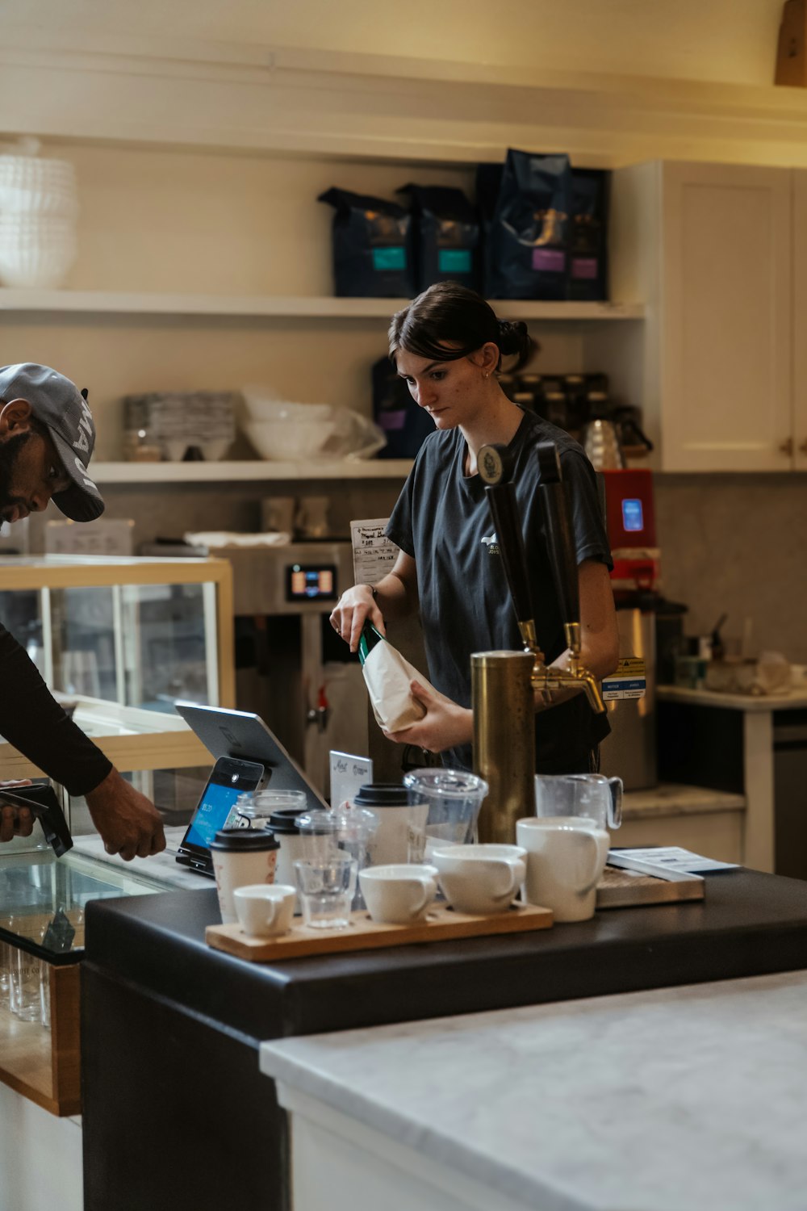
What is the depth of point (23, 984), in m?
2.11
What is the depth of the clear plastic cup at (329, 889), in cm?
148.7
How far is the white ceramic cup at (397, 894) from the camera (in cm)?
148.7
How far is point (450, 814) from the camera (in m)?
1.63
